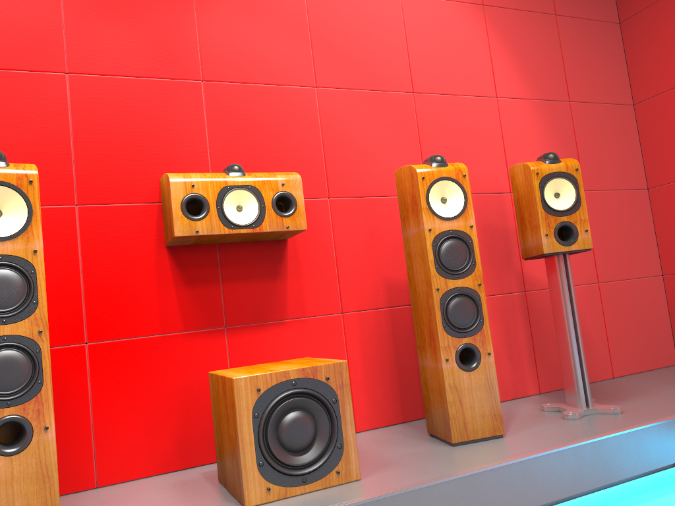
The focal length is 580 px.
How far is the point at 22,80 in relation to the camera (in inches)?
82.9

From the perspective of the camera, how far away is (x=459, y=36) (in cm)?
295

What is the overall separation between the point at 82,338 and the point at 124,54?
3.59ft

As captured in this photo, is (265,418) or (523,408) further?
(523,408)

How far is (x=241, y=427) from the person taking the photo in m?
1.64

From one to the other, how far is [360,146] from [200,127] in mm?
710

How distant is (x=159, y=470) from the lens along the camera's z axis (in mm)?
2110

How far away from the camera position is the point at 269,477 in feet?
5.43

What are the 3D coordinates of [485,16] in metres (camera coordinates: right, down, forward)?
(0.77, -1.23, 3.04)

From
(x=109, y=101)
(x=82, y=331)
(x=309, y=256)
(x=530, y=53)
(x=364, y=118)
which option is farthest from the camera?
(x=530, y=53)

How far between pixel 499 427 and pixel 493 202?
1206 mm

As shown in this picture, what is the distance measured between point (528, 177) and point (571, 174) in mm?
168

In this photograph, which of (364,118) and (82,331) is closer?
(82,331)

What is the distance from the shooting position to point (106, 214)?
2.16 m

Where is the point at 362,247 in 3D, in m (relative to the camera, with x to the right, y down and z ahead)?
(0.11, -0.02, 2.57)

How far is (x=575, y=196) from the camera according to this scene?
2338 millimetres

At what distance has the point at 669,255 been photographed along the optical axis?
3.26 m

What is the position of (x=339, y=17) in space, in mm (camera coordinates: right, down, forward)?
(8, -1079, 2678)

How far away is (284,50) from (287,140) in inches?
16.0

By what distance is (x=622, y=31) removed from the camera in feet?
11.3

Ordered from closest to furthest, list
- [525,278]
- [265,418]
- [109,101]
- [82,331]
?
[265,418]
[82,331]
[109,101]
[525,278]

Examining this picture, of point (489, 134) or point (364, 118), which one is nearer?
point (364, 118)

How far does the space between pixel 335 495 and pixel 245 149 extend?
4.59 feet
